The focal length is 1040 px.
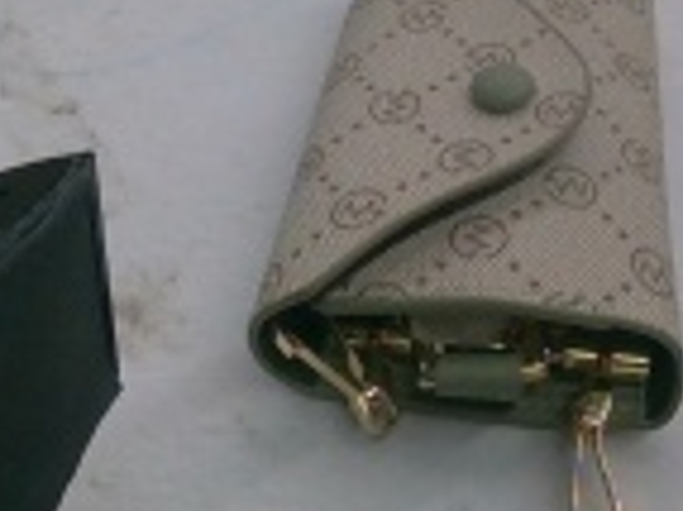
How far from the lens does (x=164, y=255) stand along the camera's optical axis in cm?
18.7

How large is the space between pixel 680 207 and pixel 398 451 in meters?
0.075

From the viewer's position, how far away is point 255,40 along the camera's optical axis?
227mm

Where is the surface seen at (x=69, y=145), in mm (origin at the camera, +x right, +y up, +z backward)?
(-53, 22, -206)

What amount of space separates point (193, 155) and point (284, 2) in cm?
5.2

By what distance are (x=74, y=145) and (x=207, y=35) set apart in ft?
0.135

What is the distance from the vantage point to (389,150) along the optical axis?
16.2cm

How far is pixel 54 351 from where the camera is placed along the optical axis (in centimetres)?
9.3

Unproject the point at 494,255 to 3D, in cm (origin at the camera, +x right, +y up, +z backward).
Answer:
(2.3, 0.0, -15.1)

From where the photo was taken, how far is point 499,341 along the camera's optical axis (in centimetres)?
15.5

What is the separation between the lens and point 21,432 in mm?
87

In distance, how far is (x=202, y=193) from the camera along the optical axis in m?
0.197

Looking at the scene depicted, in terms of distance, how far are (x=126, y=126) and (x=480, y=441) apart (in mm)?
97

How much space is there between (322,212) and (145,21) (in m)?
0.096

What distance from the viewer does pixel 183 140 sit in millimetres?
206

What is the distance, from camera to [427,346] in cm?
15.6

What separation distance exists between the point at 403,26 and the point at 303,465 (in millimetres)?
79

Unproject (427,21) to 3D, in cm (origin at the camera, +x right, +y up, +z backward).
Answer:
(1.6, 4.2, -18.3)
